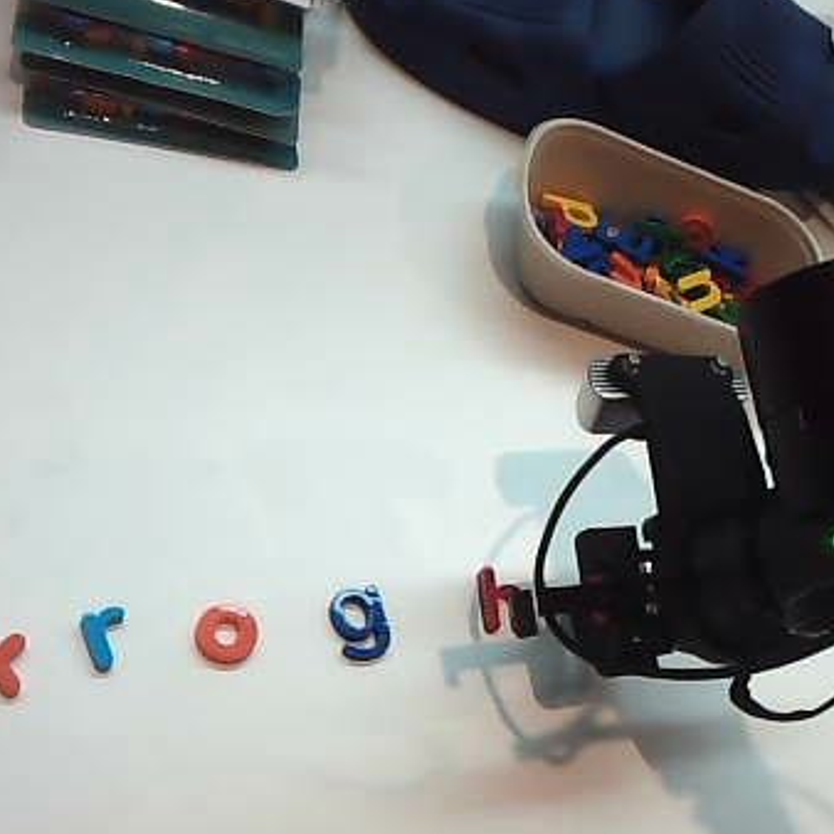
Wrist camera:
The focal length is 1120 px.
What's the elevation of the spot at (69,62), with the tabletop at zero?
2.5 centimetres
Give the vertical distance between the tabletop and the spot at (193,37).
4.1 centimetres
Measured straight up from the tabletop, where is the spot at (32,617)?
0.0 centimetres
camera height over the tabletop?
43.3 centimetres
